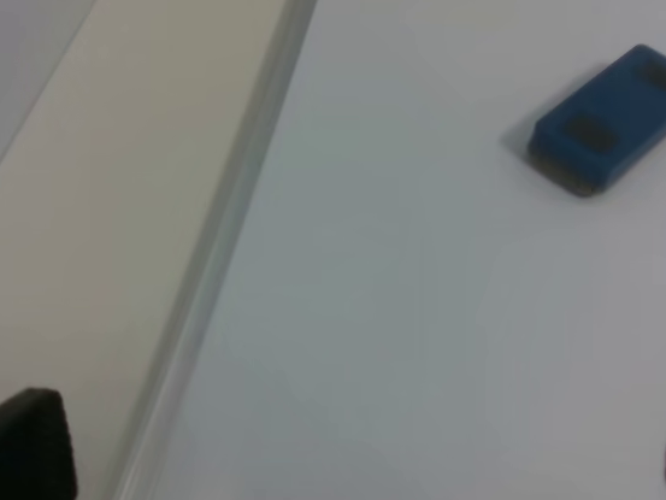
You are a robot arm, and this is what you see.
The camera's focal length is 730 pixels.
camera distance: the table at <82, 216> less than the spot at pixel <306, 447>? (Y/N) N.
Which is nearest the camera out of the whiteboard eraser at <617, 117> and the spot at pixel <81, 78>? The whiteboard eraser at <617, 117>.
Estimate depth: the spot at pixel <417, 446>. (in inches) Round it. 15 in.
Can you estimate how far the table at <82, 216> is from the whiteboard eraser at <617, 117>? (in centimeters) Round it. 33 cm.
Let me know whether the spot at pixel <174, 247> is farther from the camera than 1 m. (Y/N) N.
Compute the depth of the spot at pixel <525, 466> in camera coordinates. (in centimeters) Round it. 37 cm.
